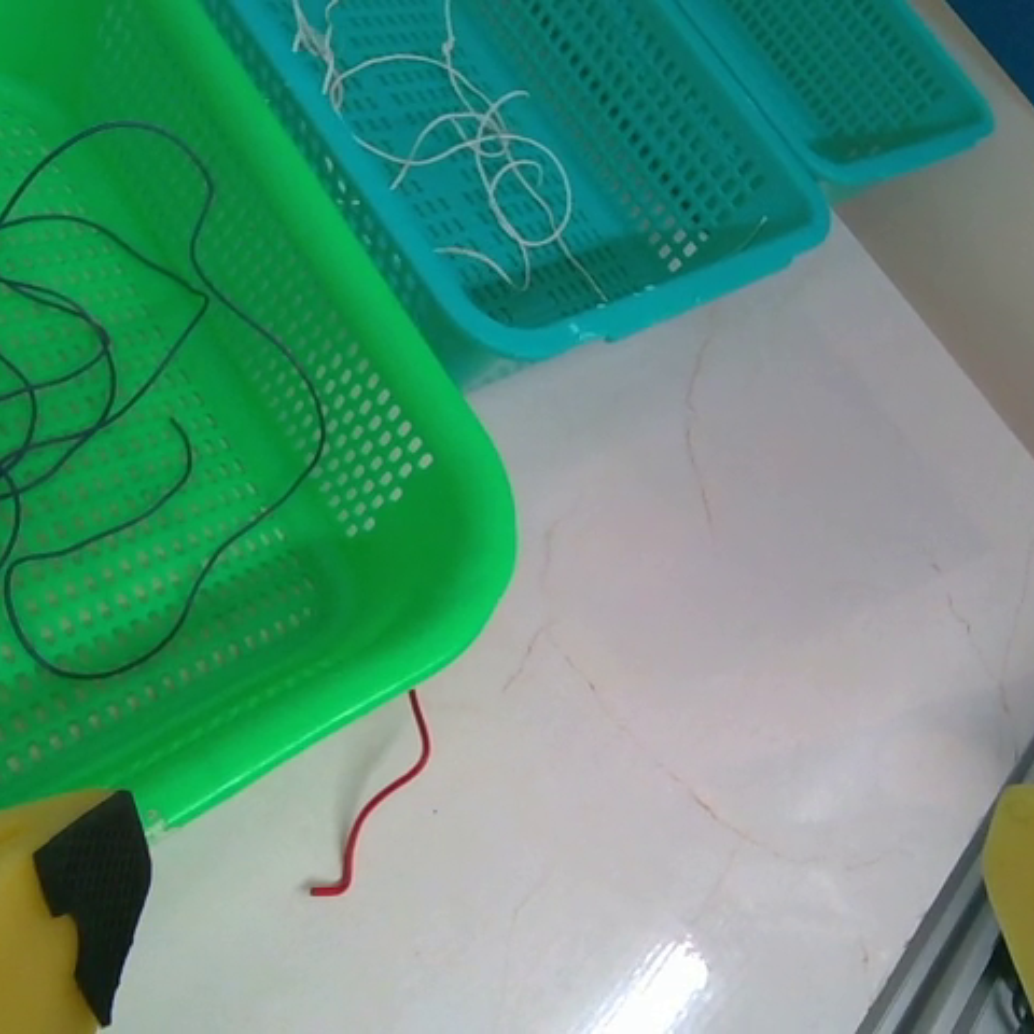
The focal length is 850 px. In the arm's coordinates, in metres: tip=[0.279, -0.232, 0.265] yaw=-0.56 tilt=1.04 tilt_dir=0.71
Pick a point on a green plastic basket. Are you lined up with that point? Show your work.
Green plastic basket: pixel (380, 571)
Going straight down, the gripper lands at: (246, 944)
Error right in the picture ≈ 0.026 m
Error up in the picture ≈ 0.132 m
Picture right, in the arm's axes = (cos(yaw), sin(yaw)) = (cos(-0.56), sin(-0.56)) = (0.847, -0.531)
Picture up, in the arm's axes = (-sin(yaw), cos(yaw)) = (0.531, 0.847)
Move = error right * picture right + error up * picture up = 0.026 * (0.847, -0.531) + 0.132 * (0.531, 0.847) = (0.092, 0.098) m
New position = tip + move = (0.279, -0.232) + (0.092, 0.098) = (0.371, -0.134) m
Distance to move = sqrt(0.092^2 + 0.098^2) = 0.134 m
Lined up (within 0.02 m)? 0.134 >= 0.02, so no
